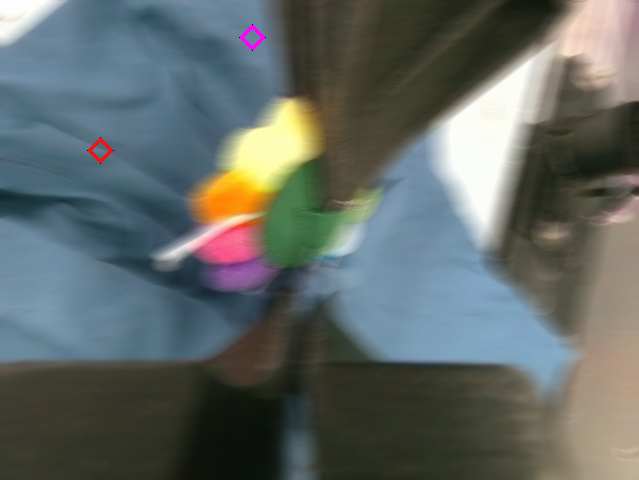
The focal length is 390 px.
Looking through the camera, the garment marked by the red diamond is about 197 millimetres away.
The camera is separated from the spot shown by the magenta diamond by 242 millimetres.
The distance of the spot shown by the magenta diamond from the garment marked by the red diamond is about 116 millimetres.
